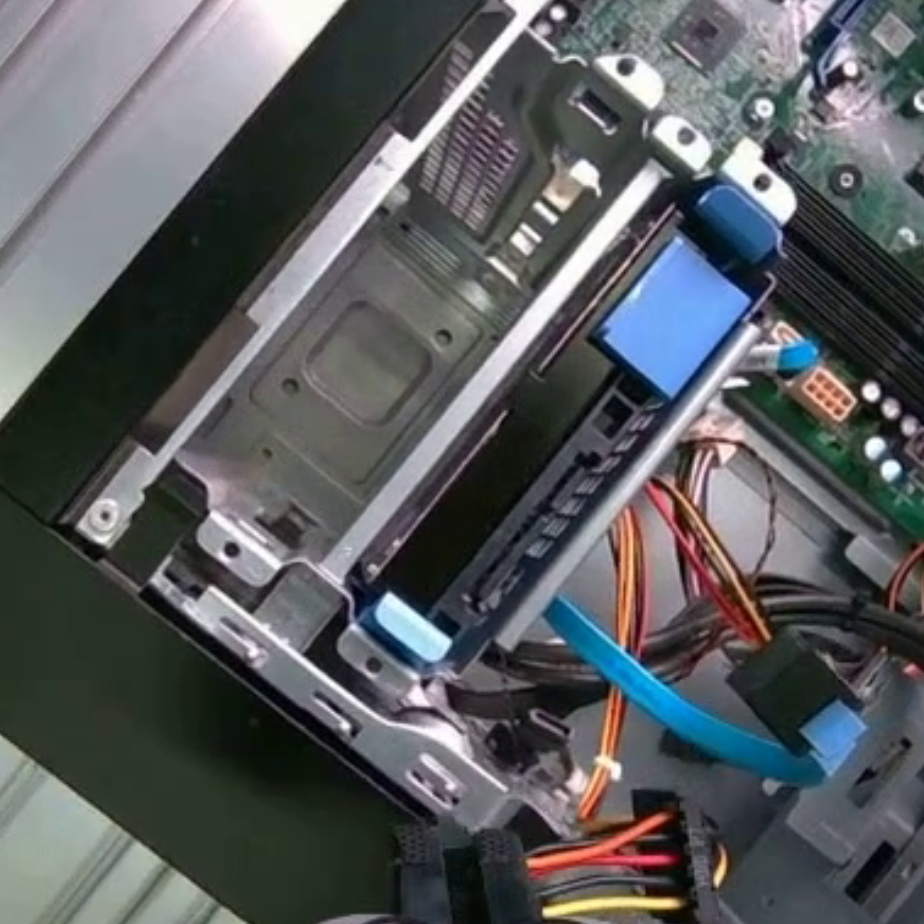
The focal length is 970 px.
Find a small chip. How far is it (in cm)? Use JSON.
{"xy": [707, 30], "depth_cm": 33.4}
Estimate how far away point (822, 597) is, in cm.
30.4
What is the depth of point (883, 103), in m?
0.340
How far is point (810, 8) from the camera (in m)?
0.338
